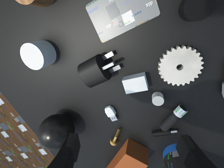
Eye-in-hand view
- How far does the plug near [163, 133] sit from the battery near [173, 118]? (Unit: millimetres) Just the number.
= 38
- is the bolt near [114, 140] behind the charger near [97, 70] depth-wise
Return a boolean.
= true
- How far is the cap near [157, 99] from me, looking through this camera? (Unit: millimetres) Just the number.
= 197
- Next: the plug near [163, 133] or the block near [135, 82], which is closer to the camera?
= block
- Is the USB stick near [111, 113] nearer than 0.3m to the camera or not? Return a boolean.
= true
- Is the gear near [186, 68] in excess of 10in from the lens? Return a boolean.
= false
